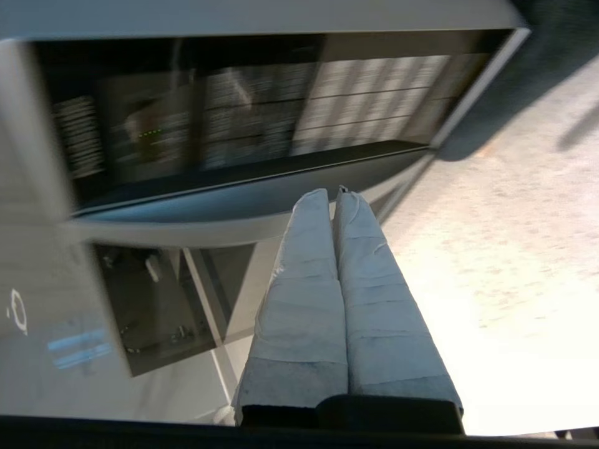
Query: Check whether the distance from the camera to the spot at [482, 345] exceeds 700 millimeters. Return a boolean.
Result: false
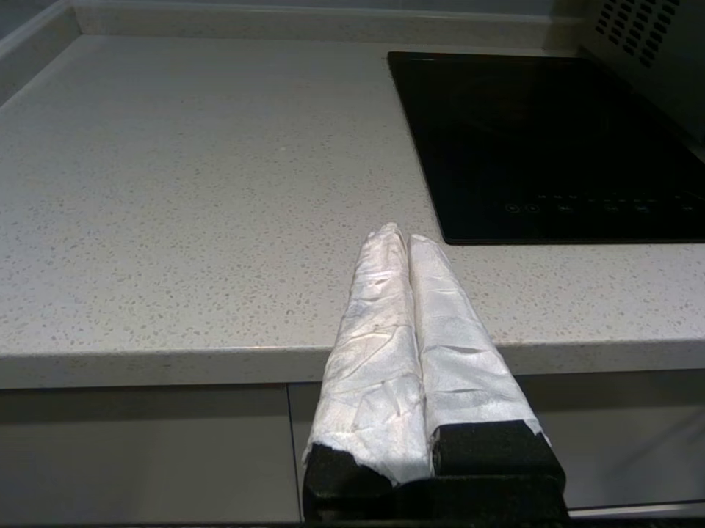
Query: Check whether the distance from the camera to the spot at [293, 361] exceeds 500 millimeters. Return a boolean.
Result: false
